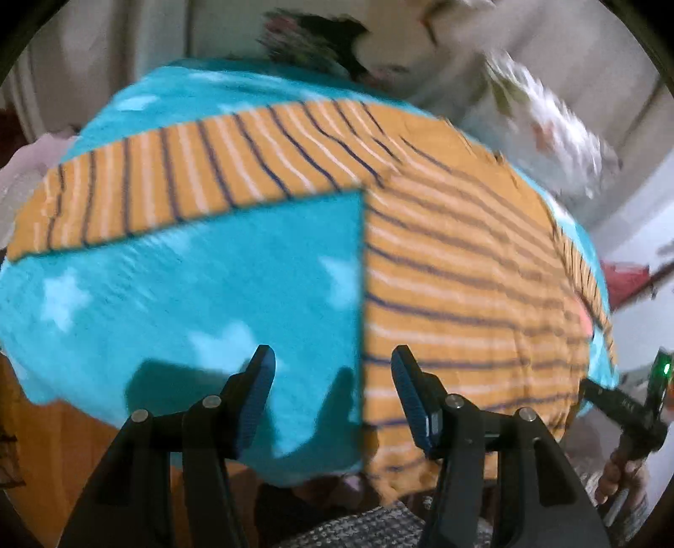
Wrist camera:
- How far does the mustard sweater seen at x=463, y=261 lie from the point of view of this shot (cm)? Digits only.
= 22.7
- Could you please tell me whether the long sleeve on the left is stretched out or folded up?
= Stretched out
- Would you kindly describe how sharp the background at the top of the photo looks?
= Rather soft and blurry
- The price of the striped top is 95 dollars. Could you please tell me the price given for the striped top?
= The striped top is priced at 95 dollars.
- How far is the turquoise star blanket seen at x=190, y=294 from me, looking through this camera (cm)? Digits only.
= 15.2
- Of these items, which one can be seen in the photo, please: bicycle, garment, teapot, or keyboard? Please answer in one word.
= Garment
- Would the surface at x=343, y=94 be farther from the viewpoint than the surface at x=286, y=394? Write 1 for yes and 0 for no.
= 1
